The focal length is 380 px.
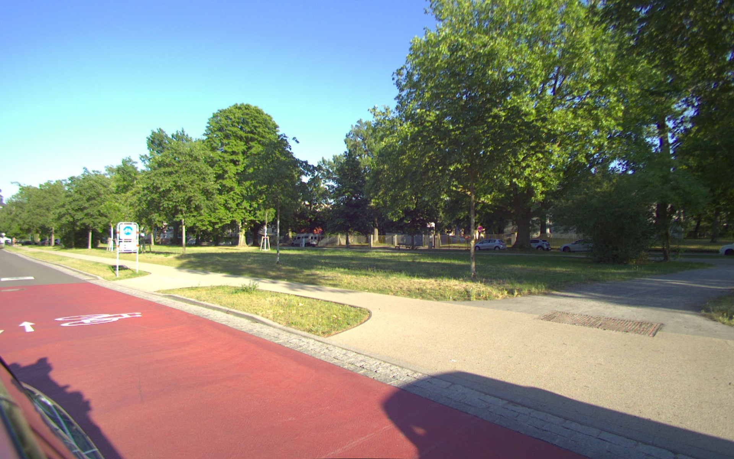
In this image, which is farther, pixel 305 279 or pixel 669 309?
pixel 305 279

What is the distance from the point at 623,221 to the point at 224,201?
4411cm

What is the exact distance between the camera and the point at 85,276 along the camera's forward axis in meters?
16.6

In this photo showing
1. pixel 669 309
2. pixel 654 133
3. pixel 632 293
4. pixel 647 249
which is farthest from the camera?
pixel 654 133

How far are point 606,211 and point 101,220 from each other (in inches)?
1940

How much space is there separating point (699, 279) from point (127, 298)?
15.4 meters

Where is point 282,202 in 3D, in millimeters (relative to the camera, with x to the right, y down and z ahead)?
(-3388, -1092, 16463)

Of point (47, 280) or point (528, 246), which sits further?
point (528, 246)

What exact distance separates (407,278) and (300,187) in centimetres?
824

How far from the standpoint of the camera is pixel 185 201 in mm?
23999

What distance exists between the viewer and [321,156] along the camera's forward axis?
6894 cm

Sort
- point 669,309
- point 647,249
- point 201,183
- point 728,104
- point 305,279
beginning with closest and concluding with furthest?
point 669,309 → point 728,104 → point 305,279 → point 647,249 → point 201,183

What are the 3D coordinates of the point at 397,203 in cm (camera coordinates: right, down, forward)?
(279, -186, 2963)

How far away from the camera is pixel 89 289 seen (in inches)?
459

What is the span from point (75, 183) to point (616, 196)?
52.2 m

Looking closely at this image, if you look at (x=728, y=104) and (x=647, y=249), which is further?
(x=647, y=249)

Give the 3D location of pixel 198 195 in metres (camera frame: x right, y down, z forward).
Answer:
(-10.18, -1.99, 23.86)

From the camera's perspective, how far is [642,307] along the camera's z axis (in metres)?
7.05

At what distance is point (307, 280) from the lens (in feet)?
40.8

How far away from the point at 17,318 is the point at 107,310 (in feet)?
4.46

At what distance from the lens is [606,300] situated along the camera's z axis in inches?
307

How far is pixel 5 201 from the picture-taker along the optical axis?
76283mm

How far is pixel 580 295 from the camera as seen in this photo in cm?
848
